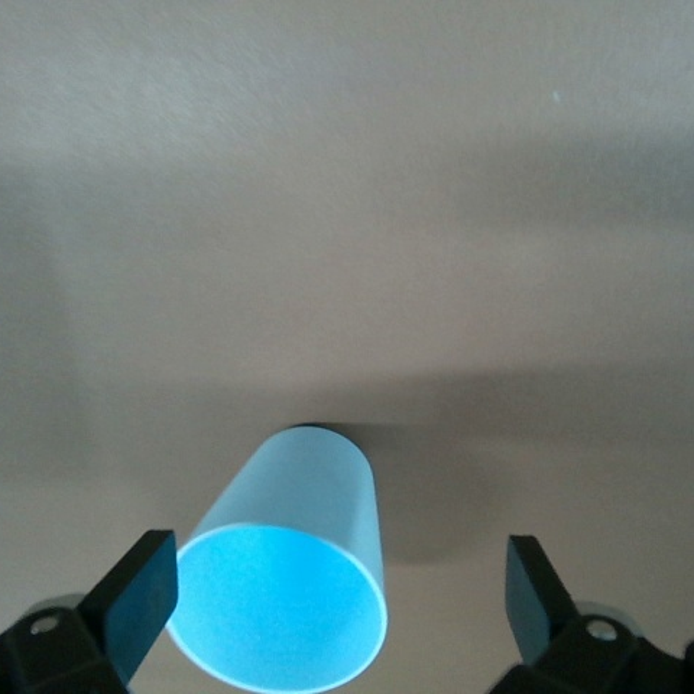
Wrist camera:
the sky-blue cup distance (gripper tips) - 8.1 cm
